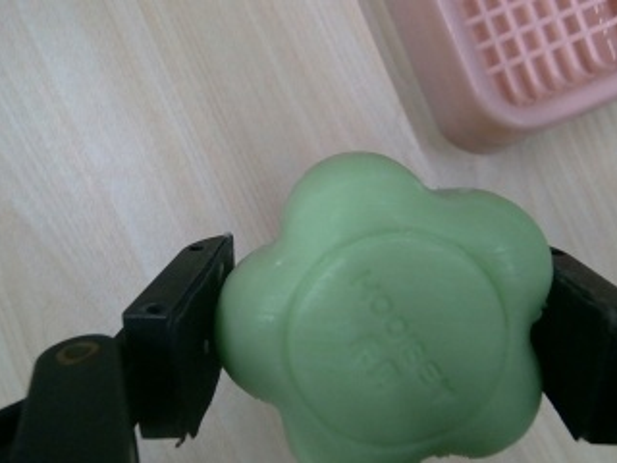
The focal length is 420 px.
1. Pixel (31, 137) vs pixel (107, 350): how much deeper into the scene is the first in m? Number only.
0.09
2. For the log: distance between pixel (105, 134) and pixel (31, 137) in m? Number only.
0.03
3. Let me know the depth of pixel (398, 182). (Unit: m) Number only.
0.06
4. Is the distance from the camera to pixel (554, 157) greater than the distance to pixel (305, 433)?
yes
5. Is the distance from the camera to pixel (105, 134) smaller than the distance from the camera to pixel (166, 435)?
no
